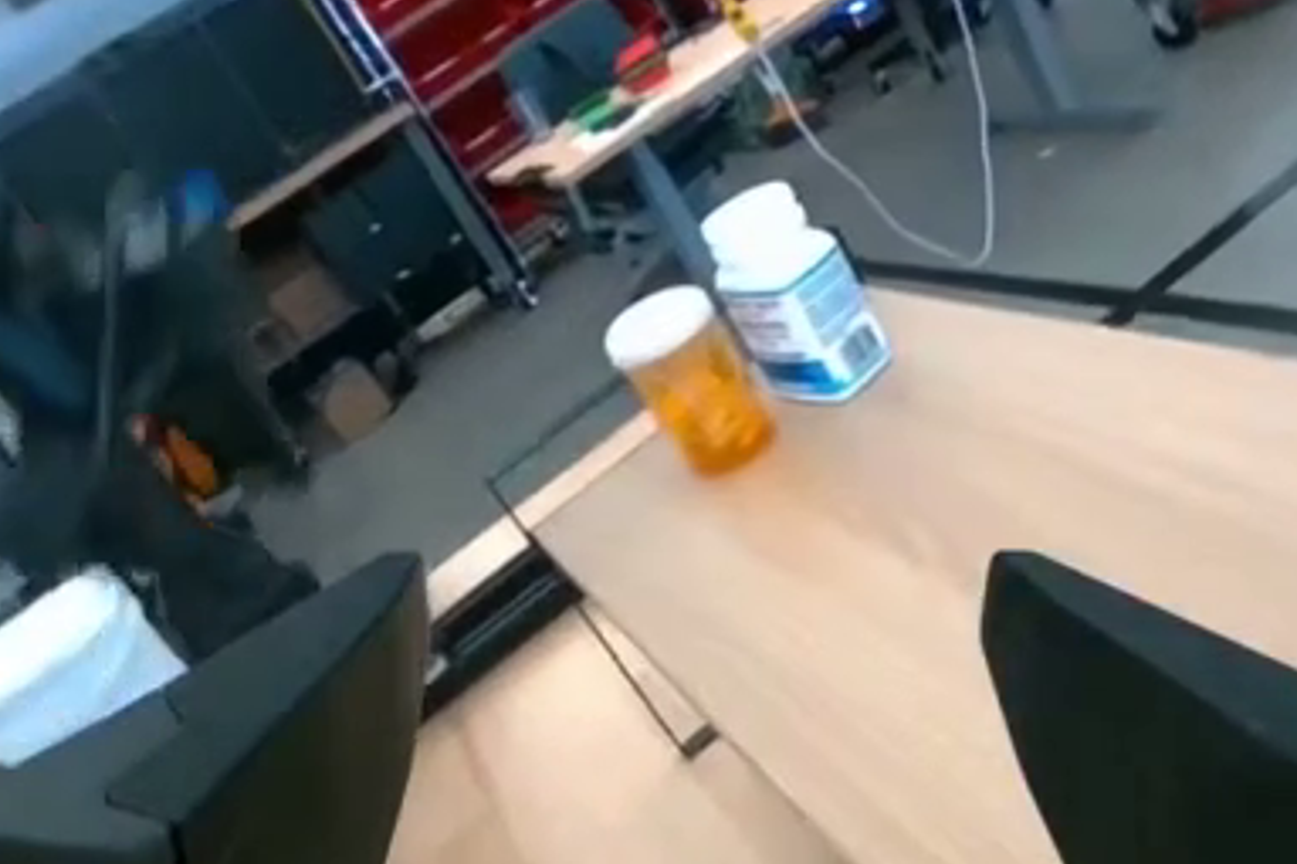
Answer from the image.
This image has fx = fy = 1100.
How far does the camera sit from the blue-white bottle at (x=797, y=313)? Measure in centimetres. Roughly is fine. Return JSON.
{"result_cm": 43}
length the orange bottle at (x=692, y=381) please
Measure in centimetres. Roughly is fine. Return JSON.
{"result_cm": 8}
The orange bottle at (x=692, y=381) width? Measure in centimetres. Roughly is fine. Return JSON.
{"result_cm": 4}
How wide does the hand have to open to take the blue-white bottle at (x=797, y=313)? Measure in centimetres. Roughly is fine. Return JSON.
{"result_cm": 5}
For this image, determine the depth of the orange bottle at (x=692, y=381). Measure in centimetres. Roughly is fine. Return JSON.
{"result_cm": 43}
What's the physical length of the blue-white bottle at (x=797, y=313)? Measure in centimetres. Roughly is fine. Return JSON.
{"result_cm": 9}
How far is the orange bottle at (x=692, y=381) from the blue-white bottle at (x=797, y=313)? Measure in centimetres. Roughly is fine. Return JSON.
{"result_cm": 5}
